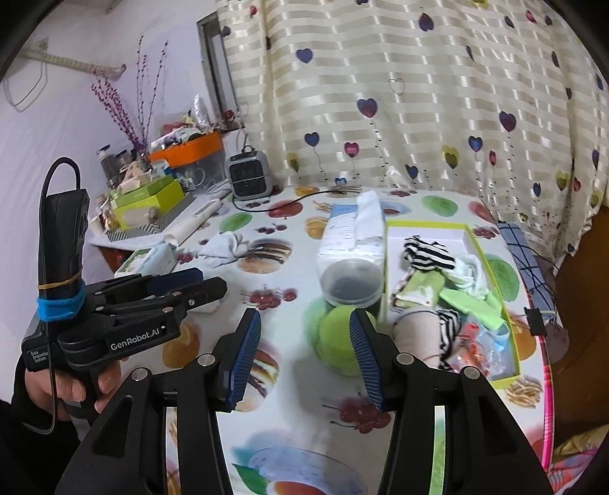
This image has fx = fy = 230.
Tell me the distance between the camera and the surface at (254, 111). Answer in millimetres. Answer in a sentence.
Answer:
The camera is separated from the surface at (254, 111) by 603 mm.
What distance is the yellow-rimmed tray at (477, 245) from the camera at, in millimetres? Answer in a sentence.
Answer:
From where the picture was taken, the yellow-rimmed tray at (477, 245) is about 285 mm away.
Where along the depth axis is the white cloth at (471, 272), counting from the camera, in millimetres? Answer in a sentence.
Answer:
Looking through the camera, the white cloth at (471, 272) is about 236 mm away.
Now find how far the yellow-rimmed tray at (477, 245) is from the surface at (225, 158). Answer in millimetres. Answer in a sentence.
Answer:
Measured point to point, the surface at (225, 158) and the yellow-rimmed tray at (477, 245) are 917 mm apart.
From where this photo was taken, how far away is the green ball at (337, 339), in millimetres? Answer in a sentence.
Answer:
The camera's distance to the green ball at (337, 339) comes out to 192 mm.
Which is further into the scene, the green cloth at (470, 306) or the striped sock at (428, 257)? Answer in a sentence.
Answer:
Looking at the green cloth at (470, 306) and the striped sock at (428, 257), the one further back is the striped sock.
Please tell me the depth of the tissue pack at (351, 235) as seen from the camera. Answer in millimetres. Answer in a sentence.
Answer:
The estimated depth of the tissue pack at (351, 235) from the camera is 292 mm.
